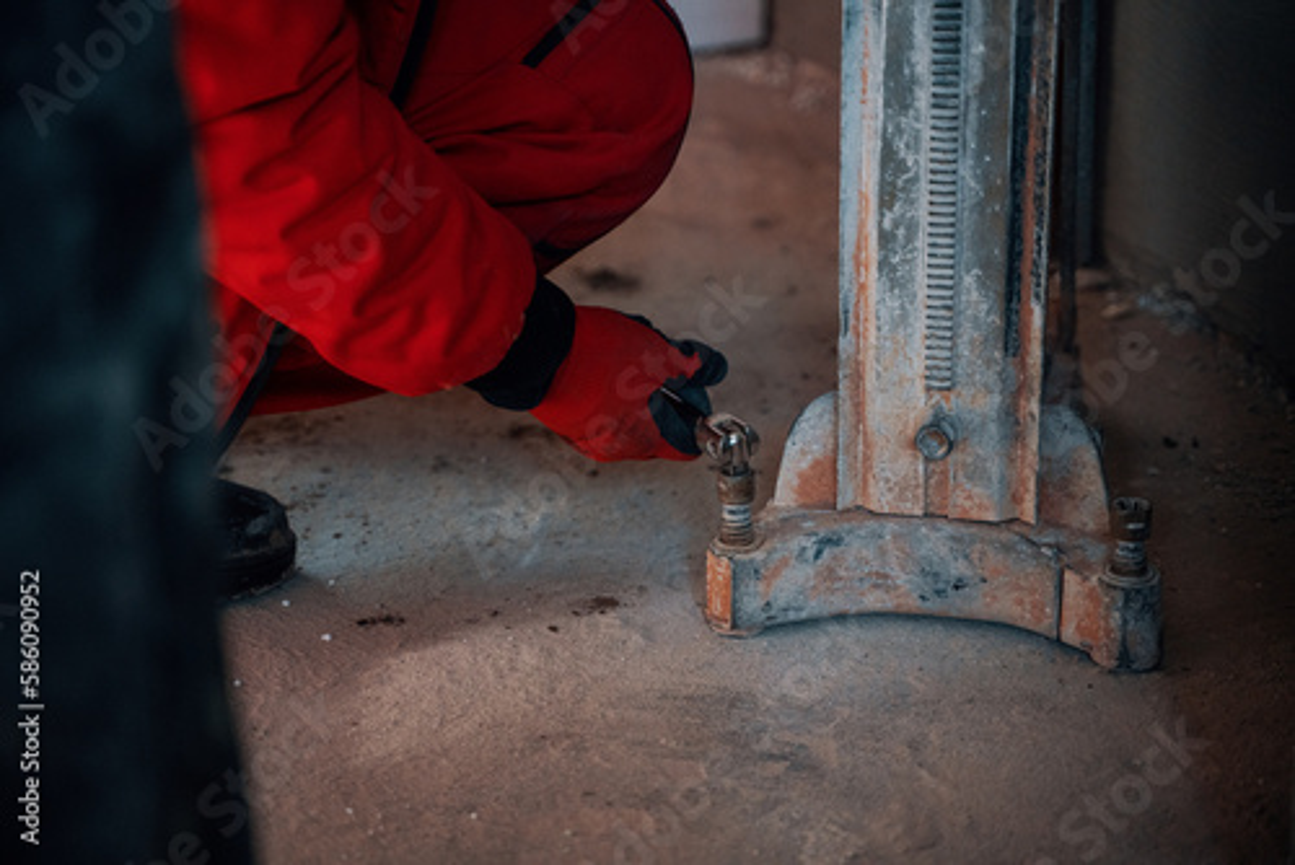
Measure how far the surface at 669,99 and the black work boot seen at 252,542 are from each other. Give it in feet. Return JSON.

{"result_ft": 1.2}

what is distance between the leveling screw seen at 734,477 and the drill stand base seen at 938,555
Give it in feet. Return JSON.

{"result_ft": 0.4}

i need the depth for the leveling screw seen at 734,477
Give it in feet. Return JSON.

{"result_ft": 4.4}

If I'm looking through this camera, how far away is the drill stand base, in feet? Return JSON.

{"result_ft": 4.4}

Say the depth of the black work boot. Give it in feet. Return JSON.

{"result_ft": 4.7}

